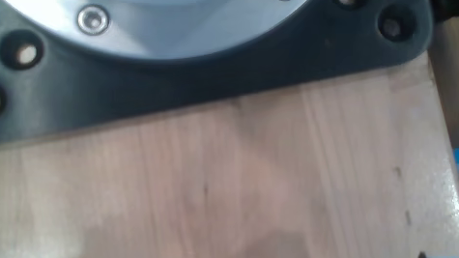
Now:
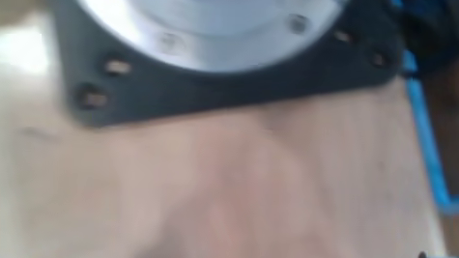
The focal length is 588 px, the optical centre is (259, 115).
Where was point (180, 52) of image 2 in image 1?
[109, 32]
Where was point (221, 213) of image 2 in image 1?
[182, 251]
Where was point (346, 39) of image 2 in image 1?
[349, 1]
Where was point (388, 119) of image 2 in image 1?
[407, 110]
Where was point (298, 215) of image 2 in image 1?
[287, 248]
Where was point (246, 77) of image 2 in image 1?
[206, 68]
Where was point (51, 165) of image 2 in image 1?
out of view
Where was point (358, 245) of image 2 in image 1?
out of view
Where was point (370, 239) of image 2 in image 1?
out of view
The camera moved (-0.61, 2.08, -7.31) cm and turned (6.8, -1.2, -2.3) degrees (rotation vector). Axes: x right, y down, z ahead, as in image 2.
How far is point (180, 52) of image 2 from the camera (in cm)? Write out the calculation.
In image 1: (109, 32)
Lens distortion: small
Without the rotation = (109, 32) rotated by (-6.8, 1.2, 2.3) degrees = (126, 97)
Disparity in x = 126 − 180 = -54 px
Pixels from centre = 126 − 259 = -133 px
Depth = (focal length × move right − pixels from centre × move ahead) ÷ disparity = (588 × (-0.61) − (-133) × (-7.31)) ÷ (-54) = (-358.68 − 972.23) ÷ (-54) = -1330.91 ÷ (-54) = 24.6 cm
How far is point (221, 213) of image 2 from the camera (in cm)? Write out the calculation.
In image 1: (182, 251)
Lens distortion: small
Without the rotation = (182, 251) rotated by (-6.8, 1.2, 2.3) degrees = (185, 323)
Disparity in y = 323 − 213 = 110 px
Pixels from centre = 323 − 115 = 208 px
Depth = (focal length × move down − pixels from centre × move ahead) ÷ disparity = (588 × 2.08 − 208 × (-7.31)) ÷ 110 = (1223.04 − (-1520.48)) ÷ 110 = 2743.52 ÷ 110 = 24.9 cm
